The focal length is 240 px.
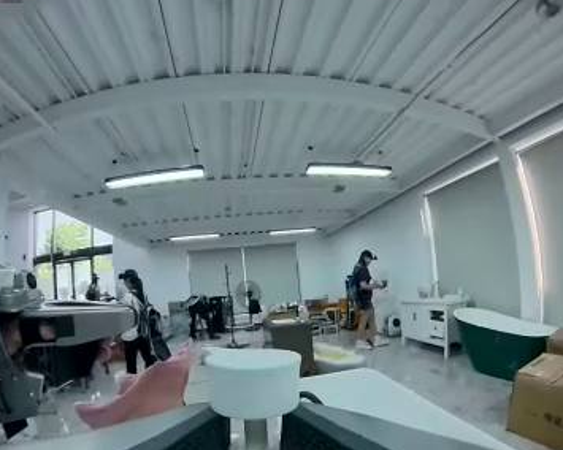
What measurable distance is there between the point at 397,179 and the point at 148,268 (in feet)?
19.342

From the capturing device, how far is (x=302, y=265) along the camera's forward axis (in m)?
6.049

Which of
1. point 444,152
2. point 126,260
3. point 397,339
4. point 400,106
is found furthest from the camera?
point 126,260

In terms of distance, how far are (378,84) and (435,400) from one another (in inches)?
117.56

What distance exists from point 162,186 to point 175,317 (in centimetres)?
356.9

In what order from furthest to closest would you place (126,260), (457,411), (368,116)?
(126,260) → (368,116) → (457,411)

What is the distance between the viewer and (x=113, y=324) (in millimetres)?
170

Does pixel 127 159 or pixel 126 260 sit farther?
pixel 126 260

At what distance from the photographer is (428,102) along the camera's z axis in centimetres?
229.1

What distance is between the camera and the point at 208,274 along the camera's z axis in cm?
563.4

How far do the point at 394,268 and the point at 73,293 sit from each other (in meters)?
8.658

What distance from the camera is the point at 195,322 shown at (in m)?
5.397

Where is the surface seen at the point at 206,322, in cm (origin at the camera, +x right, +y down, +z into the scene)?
(-187.6, 240.6, 545.1)

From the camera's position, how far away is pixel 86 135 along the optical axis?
2045 mm

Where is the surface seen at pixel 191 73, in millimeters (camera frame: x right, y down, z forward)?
(-688, -1252, 1787)

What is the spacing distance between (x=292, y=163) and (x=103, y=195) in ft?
9.512

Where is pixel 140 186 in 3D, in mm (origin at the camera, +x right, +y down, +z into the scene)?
(-2116, -671, 3362)

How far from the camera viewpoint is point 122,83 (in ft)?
5.444

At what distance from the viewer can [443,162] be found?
3.268 meters

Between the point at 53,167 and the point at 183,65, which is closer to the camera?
the point at 183,65

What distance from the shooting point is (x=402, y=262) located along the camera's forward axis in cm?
447.5

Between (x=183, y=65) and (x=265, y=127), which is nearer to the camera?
(x=183, y=65)

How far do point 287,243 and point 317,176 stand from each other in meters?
2.550
